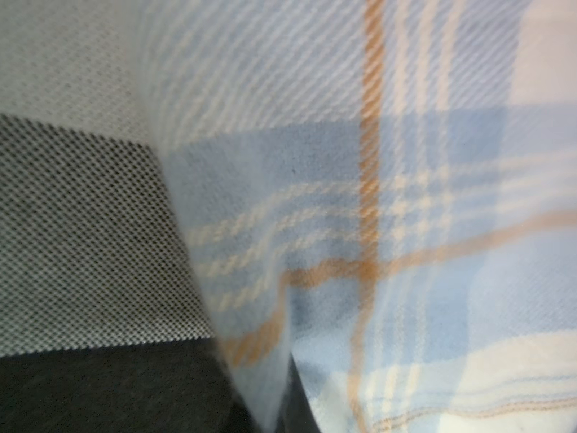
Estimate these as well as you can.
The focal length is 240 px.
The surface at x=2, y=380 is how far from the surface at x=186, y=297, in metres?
0.063 metres
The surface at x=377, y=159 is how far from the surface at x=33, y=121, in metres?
0.097 metres
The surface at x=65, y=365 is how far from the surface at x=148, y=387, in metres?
0.032 metres
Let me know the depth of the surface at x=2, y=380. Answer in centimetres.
7.6 centimetres
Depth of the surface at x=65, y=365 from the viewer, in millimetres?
84 millimetres
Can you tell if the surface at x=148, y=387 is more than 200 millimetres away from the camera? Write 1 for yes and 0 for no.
0
